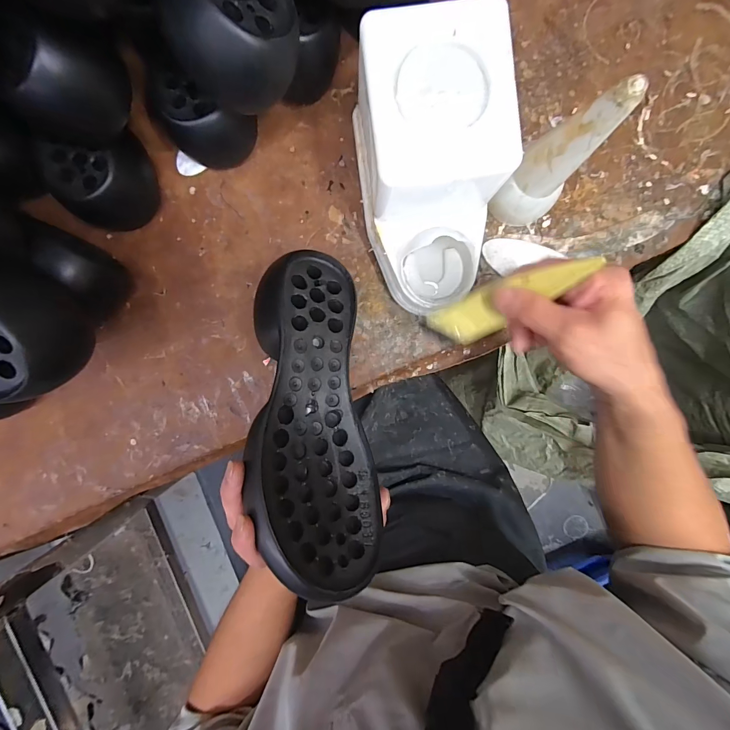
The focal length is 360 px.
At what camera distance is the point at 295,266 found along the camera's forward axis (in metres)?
0.28

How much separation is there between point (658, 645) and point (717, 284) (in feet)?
1.50

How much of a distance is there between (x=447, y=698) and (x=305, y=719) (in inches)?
3.88

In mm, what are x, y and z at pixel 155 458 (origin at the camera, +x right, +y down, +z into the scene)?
(-216, 96, 373)

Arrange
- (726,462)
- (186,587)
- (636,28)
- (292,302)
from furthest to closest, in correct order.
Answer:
(186,587)
(726,462)
(636,28)
(292,302)

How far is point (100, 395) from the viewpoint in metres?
0.36

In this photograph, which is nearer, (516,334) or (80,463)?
(516,334)

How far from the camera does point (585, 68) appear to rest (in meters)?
0.35

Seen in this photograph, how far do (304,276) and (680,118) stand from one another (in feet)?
1.33

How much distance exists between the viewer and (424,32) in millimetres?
239

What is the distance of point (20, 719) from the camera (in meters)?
0.36

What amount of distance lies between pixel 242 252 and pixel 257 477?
8.85 inches

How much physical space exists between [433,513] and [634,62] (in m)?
0.55

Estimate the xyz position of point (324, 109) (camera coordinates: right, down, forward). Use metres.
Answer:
(-0.040, -0.248, 0.351)

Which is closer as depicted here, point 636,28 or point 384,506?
point 384,506

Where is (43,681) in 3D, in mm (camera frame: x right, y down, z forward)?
(-346, 340, 389)

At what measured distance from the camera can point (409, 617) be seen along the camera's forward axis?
318mm

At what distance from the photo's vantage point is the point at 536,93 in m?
0.35

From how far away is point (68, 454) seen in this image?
37.1 centimetres

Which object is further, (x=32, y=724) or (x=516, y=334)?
(x=32, y=724)

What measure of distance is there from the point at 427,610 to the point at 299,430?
204 millimetres

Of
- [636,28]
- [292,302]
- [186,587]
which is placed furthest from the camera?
[186,587]

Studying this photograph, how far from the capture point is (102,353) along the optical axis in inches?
14.39
